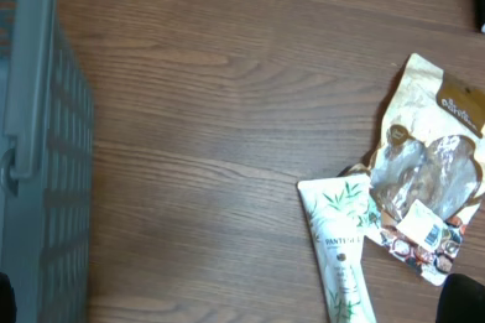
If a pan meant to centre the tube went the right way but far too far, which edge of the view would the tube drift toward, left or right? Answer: Left
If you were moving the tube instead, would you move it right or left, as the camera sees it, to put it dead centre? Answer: Left
